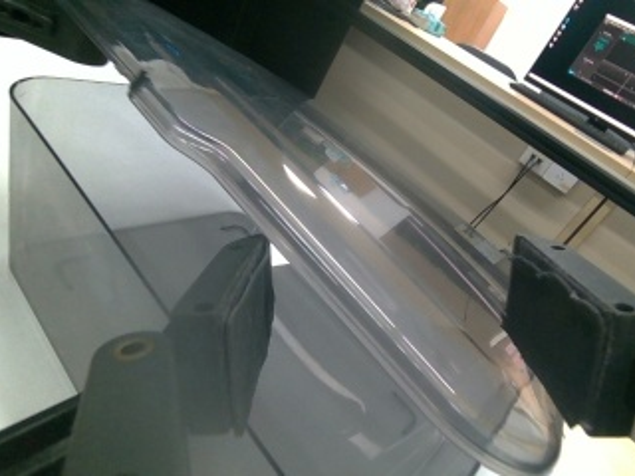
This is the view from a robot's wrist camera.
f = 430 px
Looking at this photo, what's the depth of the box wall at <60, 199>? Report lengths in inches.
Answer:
Estimated at 6.5 in.
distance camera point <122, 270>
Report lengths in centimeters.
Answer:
Depth: 14.4 cm.
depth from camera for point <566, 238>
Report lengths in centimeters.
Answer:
Point <566, 238> sits about 124.9 cm away.
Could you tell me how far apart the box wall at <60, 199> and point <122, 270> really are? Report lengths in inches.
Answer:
It's about 1.8 in.
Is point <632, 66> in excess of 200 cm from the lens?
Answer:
no
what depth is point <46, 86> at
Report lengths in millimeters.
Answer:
Close to 199 mm.
